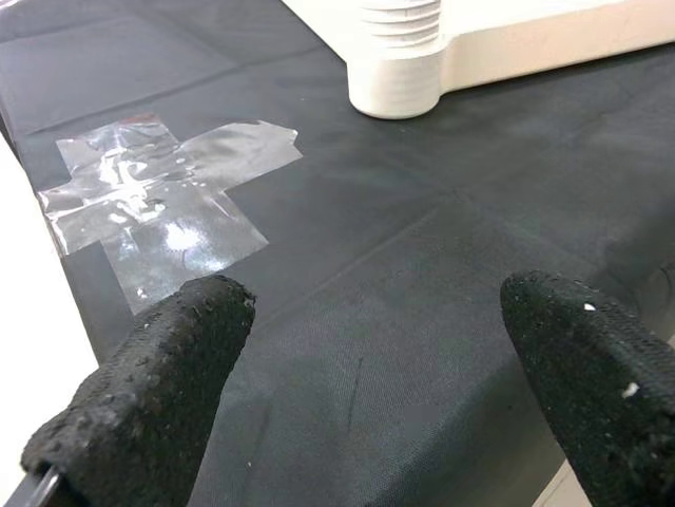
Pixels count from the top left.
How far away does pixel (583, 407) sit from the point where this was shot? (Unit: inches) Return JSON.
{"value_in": 2.8}
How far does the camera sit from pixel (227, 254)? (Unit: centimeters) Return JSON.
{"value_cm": 19.0}
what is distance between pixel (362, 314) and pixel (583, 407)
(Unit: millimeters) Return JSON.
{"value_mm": 101}
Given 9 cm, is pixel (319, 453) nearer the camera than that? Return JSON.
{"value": false}
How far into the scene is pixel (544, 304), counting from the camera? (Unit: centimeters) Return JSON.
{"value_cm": 8.1}
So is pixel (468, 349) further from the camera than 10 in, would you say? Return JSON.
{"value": false}
